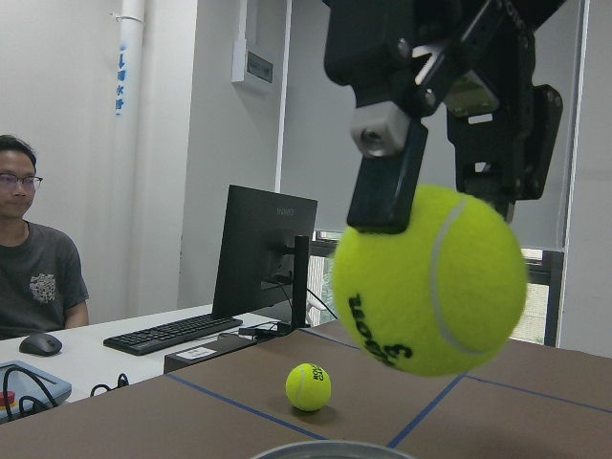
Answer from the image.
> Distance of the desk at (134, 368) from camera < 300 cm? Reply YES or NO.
YES
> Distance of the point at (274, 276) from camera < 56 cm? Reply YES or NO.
NO
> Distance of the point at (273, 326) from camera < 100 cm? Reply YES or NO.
NO
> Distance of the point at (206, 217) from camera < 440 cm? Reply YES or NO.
YES
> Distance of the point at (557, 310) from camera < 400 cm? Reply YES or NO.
YES
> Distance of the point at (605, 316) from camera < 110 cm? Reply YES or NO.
NO
